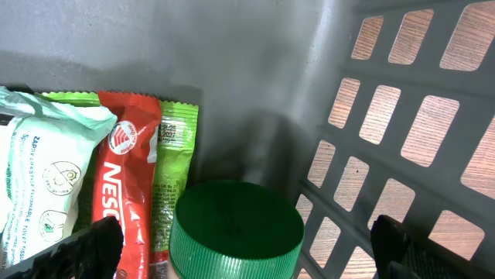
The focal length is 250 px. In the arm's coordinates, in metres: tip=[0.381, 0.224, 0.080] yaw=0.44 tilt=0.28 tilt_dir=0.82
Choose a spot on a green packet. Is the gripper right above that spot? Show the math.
Green packet: at (179, 113)
Where the gripper would land: (220, 162)
Offset right in the picture ≈ -0.021 m
Offset up in the picture ≈ 0.032 m
Picture right, in the arm's axes = (cos(yaw), sin(yaw)) = (cos(0.44), sin(0.44)) = (0.905, 0.426)
Picture up, in the arm's axes = (-sin(yaw), cos(yaw)) = (-0.426, 0.905)
Move = offset right × picture right + offset up × picture up = -0.021 × (0.905, 0.426) + 0.032 × (-0.426, 0.905) = (-0.033, 0.020) m
Target = tip + move = (0.381, 0.224) + (-0.033, 0.020) = (0.348, 0.244) m
Distance to move = √((-0.033)² + 0.020²) = 0.039 m
Lined up (within 0.02 m)? 0.039 ≥ 0.02, so no
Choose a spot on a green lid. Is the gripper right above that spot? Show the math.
Green lid: at (237, 233)
Where the gripper would land: (220, 162)
Offset right in the picture ≈ 0.000 m
Offset up in the picture ≈ -0.014 m
Picture right, in the arm's axes = (cos(yaw), sin(yaw)) = (cos(0.44), sin(0.44)) = (0.905, 0.426)
Picture up, in the arm's axes = (-sin(yaw), cos(yaw)) = (-0.426, 0.905)
Move = offset right × picture right + offset up × picture up = 0.000 × (0.905, 0.426) + (-0.014) × (-0.426, 0.905) = (0.006, -0.013) m
Target = tip + move = (0.381, 0.224) + (0.006, -0.013) = (0.387, 0.211) m
Distance to move = √(0.006² + (-0.013)²) = 0.014 m
Lined up (within 0.02 m)? 0.014 < 0.02, so yes
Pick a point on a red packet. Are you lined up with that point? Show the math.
Red packet: at (126, 160)
Where the gripper would land: (220, 162)
Offset right in the picture ≈ -0.046 m
Offset up in the picture ≈ 0.016 m
Picture right, in the arm's axes = (cos(yaw), sin(yaw)) = (cos(0.44), sin(0.44)) = (0.905, 0.426)
Picture up, in the arm's axes = (-sin(yaw), cos(yaw)) = (-0.426, 0.905)
Move = offset right × picture right + offset up × picture up = -0.046 × (0.905, 0.426) + 0.016 × (-0.426, 0.905) = (-0.048, -0.005) m
Target = tip + move = (0.381, 0.224) + (-0.048, -0.005) = (0.333, 0.219) m
Distance to move = √((-0.048)² + (-0.005)²) = 0.048 m
Lined up (within 0.02 m)? 0.048 ≥ 0.02, so no
